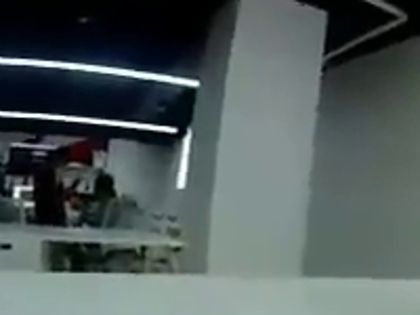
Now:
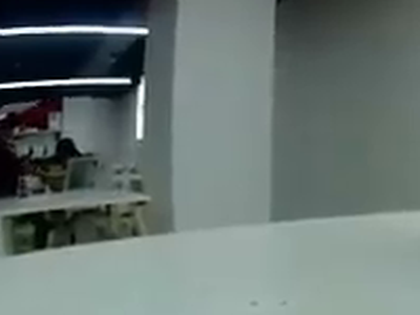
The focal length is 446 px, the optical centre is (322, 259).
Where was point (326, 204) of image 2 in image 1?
[355, 270]
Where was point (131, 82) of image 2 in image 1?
[177, 132]
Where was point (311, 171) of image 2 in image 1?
[343, 237]
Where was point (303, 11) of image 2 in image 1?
[347, 80]
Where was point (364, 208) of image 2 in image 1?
[391, 277]
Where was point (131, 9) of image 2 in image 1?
[183, 61]
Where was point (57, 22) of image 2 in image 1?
[112, 63]
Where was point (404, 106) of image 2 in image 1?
out of view
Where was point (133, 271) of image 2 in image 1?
[167, 299]
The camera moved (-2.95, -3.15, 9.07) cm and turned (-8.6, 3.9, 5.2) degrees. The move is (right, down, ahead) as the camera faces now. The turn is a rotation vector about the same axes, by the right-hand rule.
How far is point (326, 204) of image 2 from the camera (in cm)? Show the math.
Same point in image 1: (355, 270)
Lens distortion: small
Corrected for the turn = (355, 270) rotated by (8.6, -3.9, -5.2) degrees = (323, 201)
Disparity in x = 323 − 326 = -3 px, too small to triangulate
Depth ≈ 366.9 cm
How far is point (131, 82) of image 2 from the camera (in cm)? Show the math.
Same point in image 1: (177, 132)
Lens distortion: too large to triangulate
Depth ≈ 474.1 cm
